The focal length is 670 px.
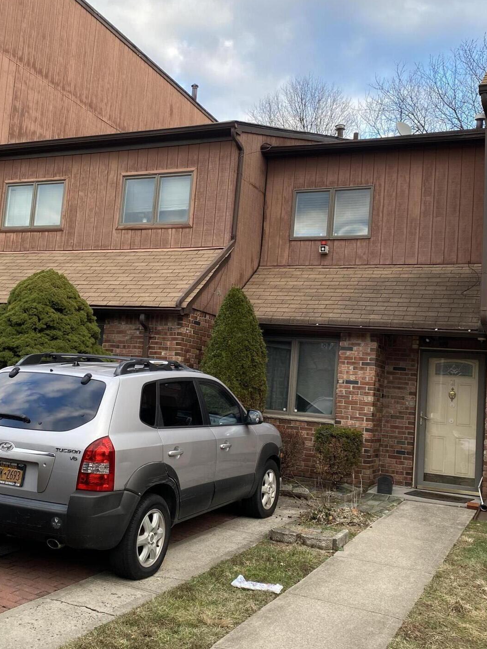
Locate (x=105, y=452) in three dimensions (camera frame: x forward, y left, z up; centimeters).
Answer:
(495, 102, -95)

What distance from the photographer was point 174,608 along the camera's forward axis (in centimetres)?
475

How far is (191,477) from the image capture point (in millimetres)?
6037

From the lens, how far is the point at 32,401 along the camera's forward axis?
537cm

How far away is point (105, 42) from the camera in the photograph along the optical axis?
57.2 ft

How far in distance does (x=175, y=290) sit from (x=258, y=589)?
5.78m

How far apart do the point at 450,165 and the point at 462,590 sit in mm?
7550

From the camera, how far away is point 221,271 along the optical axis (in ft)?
36.6

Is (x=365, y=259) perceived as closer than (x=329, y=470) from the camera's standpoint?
No

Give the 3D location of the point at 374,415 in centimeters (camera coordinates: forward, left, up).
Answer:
(1025, -201, -140)

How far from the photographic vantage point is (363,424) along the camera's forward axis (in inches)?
400

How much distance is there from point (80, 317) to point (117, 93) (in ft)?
34.1

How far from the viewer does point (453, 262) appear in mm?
11058

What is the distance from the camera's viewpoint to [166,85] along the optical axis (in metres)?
20.0

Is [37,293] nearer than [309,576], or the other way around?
[309,576]

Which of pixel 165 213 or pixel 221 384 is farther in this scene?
pixel 165 213

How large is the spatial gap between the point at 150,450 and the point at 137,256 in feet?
22.9

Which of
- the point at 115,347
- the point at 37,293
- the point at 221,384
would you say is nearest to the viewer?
the point at 221,384

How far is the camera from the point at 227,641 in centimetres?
422

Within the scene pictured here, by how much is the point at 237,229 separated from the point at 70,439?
703cm

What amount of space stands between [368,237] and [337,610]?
781cm

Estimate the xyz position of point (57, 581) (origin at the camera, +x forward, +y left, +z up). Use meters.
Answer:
(5.26, 1.47, -2.03)

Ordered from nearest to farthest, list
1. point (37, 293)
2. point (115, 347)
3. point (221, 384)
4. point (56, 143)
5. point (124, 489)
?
point (124, 489)
point (221, 384)
point (37, 293)
point (115, 347)
point (56, 143)
